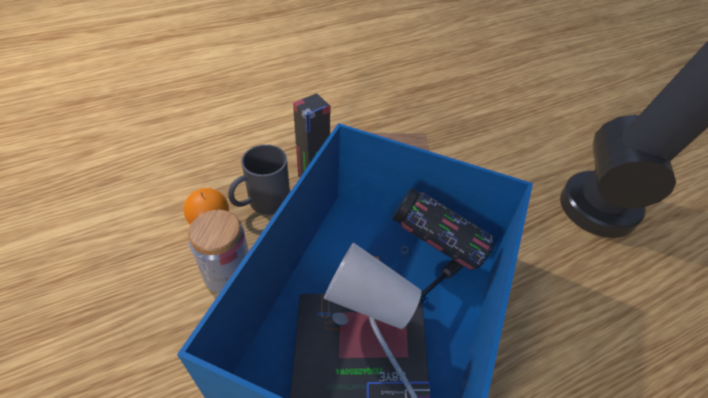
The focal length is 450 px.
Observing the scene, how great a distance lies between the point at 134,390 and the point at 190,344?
20.2 centimetres

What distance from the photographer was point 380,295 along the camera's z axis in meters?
0.539

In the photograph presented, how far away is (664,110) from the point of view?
25.29 inches

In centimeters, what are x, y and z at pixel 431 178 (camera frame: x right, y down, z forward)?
(12.0, -3.1, 69.9)

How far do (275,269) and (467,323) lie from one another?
294mm

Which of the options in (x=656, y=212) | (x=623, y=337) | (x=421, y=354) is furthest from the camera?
(x=656, y=212)

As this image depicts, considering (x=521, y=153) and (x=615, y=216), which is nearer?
(x=615, y=216)

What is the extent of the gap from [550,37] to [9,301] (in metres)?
1.334

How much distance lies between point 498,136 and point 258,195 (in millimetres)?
525

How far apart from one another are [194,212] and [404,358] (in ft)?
1.282

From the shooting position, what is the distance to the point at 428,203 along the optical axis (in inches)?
25.69

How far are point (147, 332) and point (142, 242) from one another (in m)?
0.165

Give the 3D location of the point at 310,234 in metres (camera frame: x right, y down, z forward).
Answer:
(-0.070, 0.058, 0.739)

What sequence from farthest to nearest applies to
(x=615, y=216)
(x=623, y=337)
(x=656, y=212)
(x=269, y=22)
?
(x=269, y=22), (x=656, y=212), (x=615, y=216), (x=623, y=337)

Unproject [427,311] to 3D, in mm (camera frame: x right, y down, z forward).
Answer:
(110, 170, 682)

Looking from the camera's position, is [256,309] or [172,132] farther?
[172,132]

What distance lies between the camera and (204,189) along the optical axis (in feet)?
2.436

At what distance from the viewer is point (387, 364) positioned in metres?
0.588

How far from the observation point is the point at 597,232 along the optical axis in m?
0.786

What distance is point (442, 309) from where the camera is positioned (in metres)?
0.686

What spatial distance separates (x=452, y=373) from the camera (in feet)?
2.042

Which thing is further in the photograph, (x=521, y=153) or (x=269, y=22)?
(x=269, y=22)

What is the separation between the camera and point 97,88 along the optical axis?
1.003 metres
